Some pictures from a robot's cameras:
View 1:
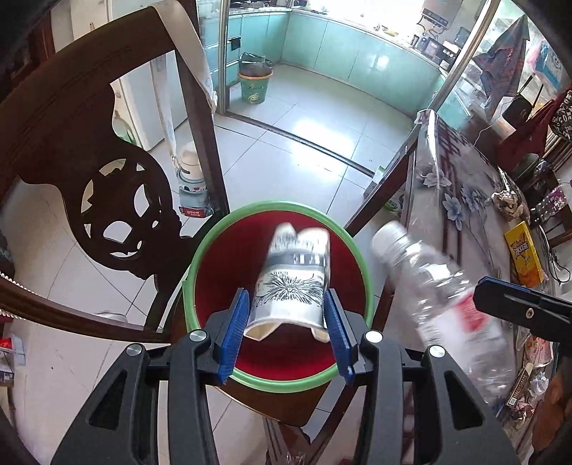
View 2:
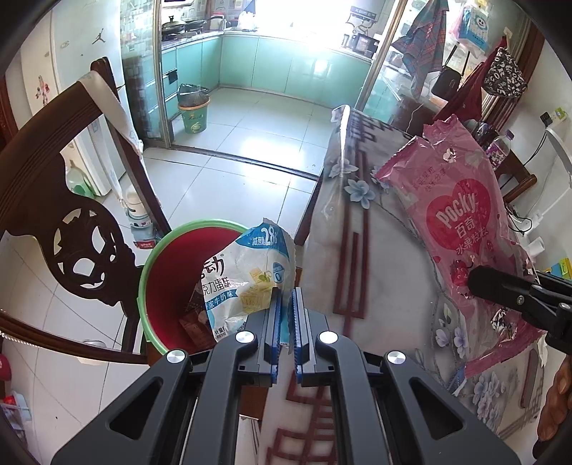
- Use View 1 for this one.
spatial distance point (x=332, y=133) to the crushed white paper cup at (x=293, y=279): 160 centimetres
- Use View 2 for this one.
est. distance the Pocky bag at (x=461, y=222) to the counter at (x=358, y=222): 21 centimetres
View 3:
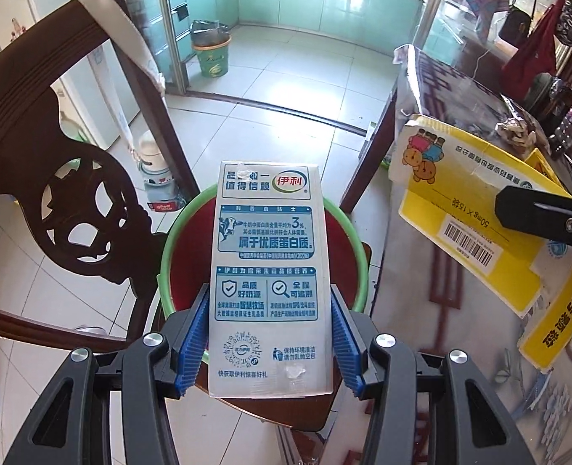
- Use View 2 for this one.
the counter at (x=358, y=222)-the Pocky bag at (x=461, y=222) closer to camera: the Pocky bag
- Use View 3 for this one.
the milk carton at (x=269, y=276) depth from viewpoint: 10 centimetres
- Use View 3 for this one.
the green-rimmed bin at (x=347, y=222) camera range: 32 centimetres
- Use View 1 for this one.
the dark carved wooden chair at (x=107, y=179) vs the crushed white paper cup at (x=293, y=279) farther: the dark carved wooden chair
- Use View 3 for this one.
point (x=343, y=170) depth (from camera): 120 centimetres
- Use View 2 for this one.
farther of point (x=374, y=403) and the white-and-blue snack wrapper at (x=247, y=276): the white-and-blue snack wrapper at (x=247, y=276)
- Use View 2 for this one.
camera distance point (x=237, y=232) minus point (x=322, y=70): -146 centimetres
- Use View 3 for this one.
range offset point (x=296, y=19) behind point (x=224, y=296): 176 centimetres
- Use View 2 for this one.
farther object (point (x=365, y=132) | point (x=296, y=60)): point (x=296, y=60)
